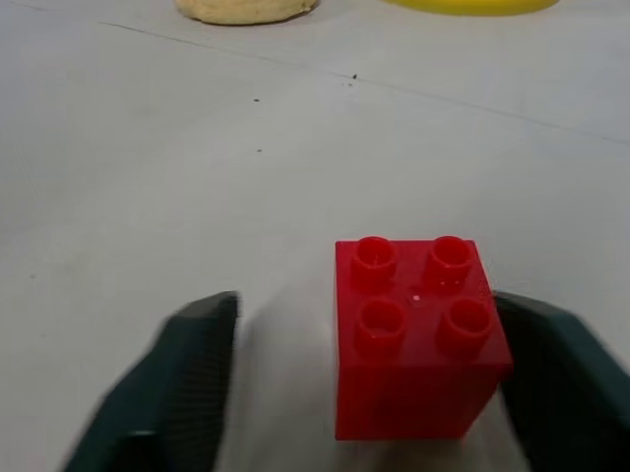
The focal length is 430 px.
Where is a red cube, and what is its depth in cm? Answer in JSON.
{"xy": [422, 329], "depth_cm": 7.9}
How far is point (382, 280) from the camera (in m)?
0.085
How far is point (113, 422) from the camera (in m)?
0.062
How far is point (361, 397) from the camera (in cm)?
8.4
